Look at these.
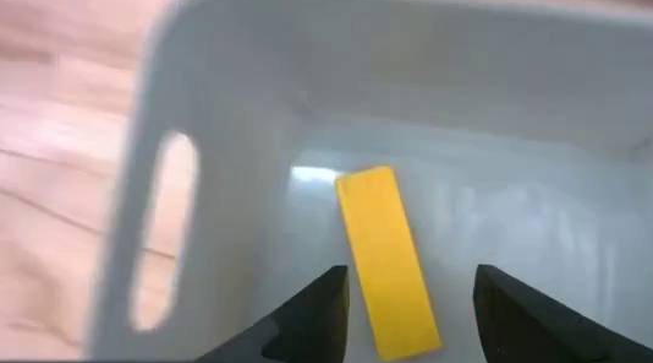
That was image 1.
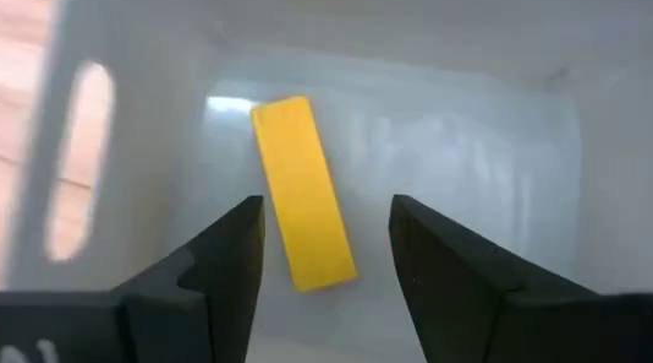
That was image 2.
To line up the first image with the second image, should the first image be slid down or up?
Up.

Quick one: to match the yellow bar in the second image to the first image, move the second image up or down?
Down.

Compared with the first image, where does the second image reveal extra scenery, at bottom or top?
Bottom.

